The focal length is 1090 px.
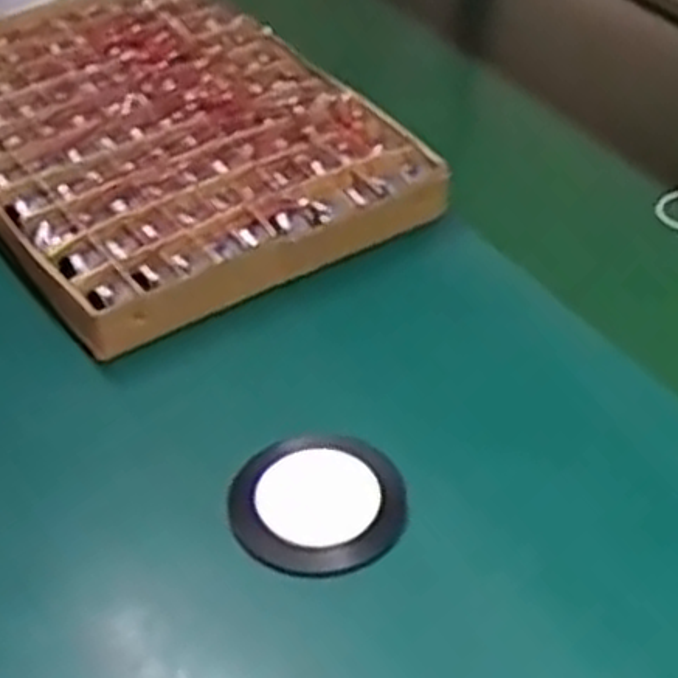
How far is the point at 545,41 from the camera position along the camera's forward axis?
1.326 meters

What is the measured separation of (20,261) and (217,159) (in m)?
0.164

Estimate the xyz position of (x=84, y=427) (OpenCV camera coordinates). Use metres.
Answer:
(-0.165, 0.058, 0.706)

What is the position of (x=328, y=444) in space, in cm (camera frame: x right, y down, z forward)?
(-0.7, 6.3, 64.7)

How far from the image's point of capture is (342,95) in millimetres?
881

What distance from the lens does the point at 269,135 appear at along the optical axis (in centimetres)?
84.7

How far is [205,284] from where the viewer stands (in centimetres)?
72.5

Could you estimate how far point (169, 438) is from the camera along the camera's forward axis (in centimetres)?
69.6

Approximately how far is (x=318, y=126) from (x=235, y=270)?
17.7cm

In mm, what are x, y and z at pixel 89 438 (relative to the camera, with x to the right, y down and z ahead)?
(-161, 64, 702)

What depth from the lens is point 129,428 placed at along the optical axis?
0.707 meters

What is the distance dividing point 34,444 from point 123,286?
0.386 feet

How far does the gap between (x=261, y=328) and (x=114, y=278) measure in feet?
0.335

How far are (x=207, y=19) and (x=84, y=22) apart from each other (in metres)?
0.107

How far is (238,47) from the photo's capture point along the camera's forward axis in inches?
37.77

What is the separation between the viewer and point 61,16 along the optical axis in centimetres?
99.1

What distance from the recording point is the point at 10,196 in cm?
80.3
